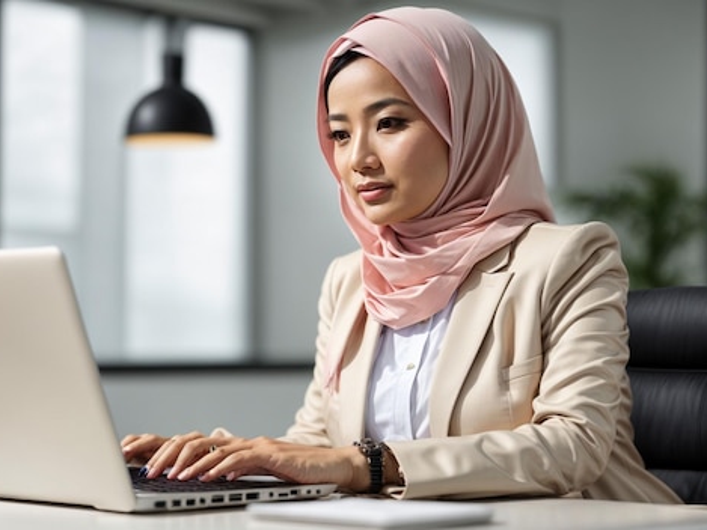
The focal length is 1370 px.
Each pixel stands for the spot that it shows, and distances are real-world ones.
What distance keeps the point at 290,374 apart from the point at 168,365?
64 centimetres

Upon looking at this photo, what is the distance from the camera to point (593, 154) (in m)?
7.30

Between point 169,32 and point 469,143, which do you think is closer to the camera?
point 469,143

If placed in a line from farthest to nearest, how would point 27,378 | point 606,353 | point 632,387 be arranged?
point 632,387, point 606,353, point 27,378

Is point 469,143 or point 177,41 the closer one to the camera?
point 469,143

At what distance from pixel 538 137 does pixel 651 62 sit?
700 mm

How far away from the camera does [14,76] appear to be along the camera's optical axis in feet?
20.4

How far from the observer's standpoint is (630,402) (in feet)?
6.71

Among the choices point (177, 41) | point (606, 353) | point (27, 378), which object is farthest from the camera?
point (177, 41)

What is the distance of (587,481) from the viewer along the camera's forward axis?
1736 millimetres

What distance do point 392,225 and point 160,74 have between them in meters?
4.86

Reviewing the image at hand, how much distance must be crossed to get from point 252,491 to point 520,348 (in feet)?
1.67

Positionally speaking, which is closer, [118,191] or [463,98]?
[463,98]

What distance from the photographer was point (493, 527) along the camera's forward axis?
125cm

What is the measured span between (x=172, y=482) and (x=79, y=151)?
5.08 m

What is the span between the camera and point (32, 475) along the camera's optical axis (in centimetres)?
147

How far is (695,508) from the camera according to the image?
4.67 ft

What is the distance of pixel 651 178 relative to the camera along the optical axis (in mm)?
6827

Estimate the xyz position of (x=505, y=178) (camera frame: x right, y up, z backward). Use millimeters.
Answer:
(221, 126, -1994)

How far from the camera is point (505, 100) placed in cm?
208

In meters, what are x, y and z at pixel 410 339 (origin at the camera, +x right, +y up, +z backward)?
(0.08, -0.11, -1.96)

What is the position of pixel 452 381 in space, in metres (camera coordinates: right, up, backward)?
(0.13, -0.16, -1.83)

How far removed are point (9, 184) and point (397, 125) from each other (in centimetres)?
458
